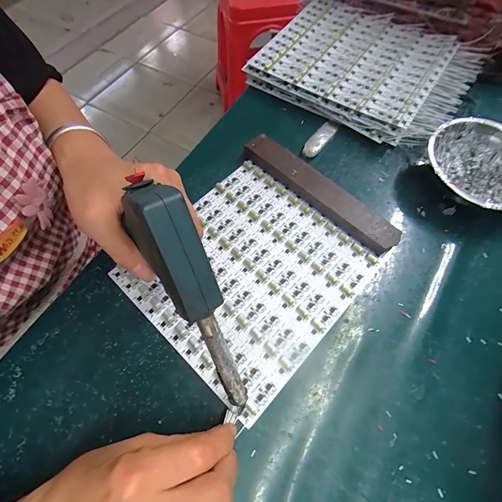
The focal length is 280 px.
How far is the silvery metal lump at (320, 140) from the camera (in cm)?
35.9
